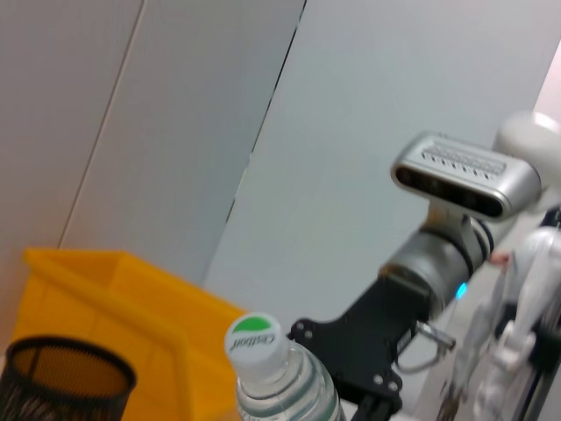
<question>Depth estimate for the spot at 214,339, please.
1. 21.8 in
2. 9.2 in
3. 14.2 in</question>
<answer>1.</answer>
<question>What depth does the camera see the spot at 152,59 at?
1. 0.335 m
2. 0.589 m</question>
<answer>2.</answer>
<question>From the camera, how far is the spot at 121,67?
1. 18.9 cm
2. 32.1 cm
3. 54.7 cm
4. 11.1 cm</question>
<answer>3.</answer>
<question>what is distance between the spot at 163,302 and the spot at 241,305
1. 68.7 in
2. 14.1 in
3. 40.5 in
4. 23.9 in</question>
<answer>2.</answer>
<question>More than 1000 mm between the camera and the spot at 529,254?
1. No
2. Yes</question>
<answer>2.</answer>
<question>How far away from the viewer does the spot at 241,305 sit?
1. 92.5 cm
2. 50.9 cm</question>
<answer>1.</answer>
